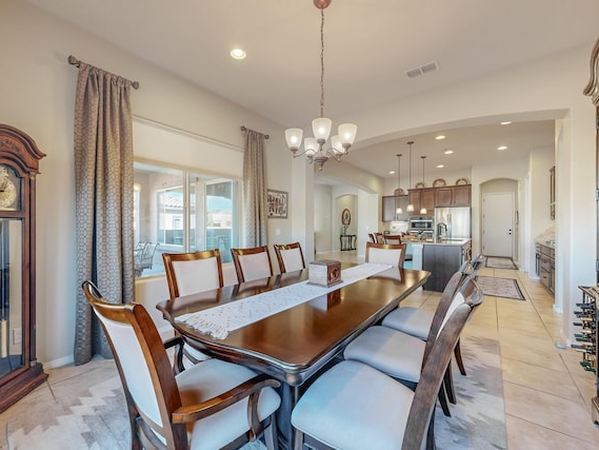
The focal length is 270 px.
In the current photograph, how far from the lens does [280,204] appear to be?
469cm

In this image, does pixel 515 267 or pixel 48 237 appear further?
pixel 515 267

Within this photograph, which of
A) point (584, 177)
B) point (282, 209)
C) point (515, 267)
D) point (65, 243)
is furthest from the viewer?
point (515, 267)

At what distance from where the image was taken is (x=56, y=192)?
7.43 ft

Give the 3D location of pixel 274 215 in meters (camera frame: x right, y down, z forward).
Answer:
(-0.43, -0.16, 4.56)

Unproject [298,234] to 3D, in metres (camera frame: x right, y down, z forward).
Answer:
(-0.03, 0.17, 4.94)

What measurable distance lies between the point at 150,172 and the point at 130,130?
718mm

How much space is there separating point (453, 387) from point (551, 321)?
8.53 ft

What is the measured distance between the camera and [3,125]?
1779 mm

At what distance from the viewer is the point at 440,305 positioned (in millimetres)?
1428

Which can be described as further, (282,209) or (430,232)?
(430,232)

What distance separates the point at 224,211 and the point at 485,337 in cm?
365

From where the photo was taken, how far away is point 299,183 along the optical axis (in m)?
4.92

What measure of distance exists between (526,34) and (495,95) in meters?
0.74

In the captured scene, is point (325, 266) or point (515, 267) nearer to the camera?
point (325, 266)

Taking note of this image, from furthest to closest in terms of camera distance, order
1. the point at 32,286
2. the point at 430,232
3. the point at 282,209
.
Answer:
the point at 430,232, the point at 282,209, the point at 32,286

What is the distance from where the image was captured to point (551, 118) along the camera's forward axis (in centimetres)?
316

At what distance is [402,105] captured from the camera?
152 inches

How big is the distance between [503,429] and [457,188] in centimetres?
817

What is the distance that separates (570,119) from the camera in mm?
2888

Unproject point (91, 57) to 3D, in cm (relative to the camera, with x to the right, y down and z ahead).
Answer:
(-195, -156, 246)

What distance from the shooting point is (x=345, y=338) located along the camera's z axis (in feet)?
3.99

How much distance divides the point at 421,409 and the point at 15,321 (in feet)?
8.76
